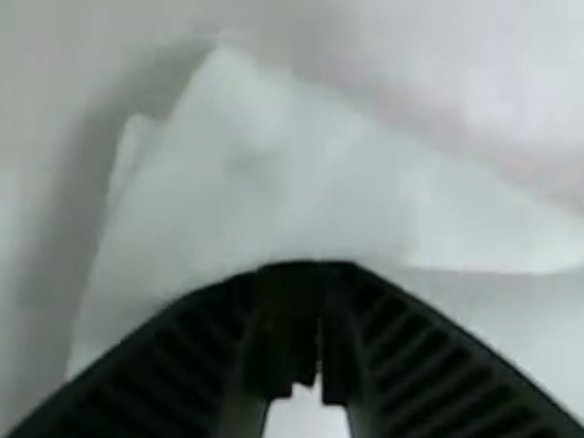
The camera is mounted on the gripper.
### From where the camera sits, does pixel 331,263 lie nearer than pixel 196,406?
No.

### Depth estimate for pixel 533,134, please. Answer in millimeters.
125 millimeters.

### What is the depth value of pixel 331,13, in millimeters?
118 millimeters.

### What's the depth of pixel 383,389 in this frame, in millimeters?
107 millimeters.

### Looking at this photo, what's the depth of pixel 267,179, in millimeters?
126 millimeters.

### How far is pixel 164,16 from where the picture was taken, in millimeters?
119 millimeters.

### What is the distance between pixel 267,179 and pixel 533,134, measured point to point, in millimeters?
35 millimeters.

